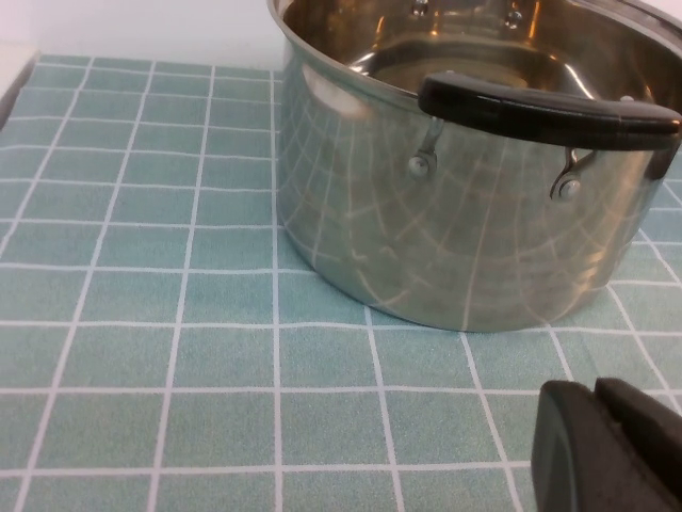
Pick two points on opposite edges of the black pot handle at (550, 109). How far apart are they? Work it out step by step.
Real size ≈ 1.3 cm
Endpoints: (545, 142), (553, 92)
Apparent size = sqrt((553 - 545)^2 + (142 - 92)^2) = 51 px
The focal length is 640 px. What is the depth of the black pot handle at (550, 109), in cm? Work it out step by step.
Depth = focal length * real size / apparent size = 640 * 1.3 / 51 = 16.3 cm
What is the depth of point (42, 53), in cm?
42.8
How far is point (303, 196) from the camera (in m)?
0.264
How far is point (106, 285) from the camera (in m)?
0.266
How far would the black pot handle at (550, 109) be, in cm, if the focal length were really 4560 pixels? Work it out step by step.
Depth = focal length * real size / apparent size = 4560 * 1.3 / 51 = 116.2 cm
